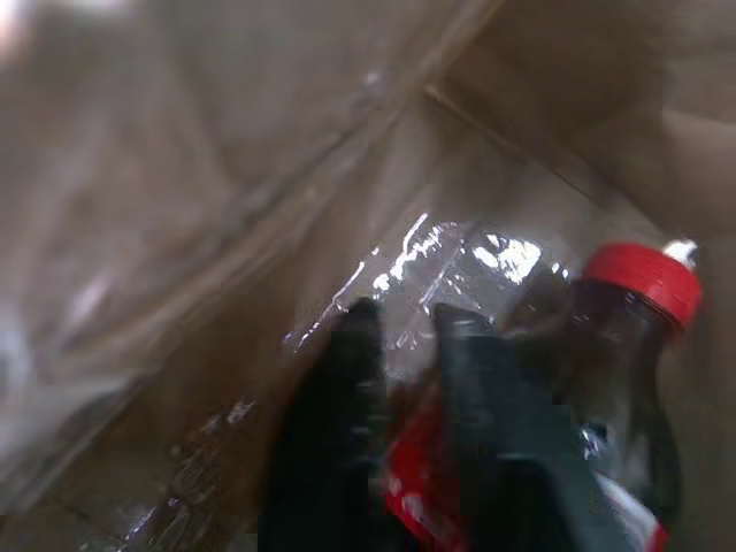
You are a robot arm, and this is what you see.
Has pixel 557,238 got more than 80 mm of space between it and the camera? Answer yes or no.

Yes

Can you tell if the cola bottle @ 611,380 is more than 100 mm away from the camera? Answer yes or no.

No

Seen from the camera, which is farther off, pixel 414,153 or pixel 483,328?

pixel 414,153

